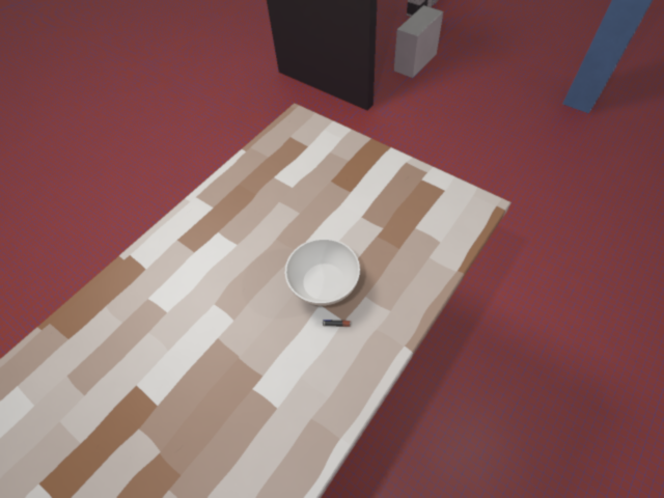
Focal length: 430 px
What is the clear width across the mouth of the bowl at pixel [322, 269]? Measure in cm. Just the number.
11.7
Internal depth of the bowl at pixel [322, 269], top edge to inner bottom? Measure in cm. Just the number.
4.1
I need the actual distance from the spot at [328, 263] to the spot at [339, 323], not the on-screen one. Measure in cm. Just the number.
11.6
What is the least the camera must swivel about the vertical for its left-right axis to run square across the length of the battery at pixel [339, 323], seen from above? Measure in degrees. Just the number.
82
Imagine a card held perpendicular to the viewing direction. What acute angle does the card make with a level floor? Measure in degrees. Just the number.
33
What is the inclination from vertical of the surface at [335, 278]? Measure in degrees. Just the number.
90
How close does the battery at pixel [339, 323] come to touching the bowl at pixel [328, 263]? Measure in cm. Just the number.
2.3
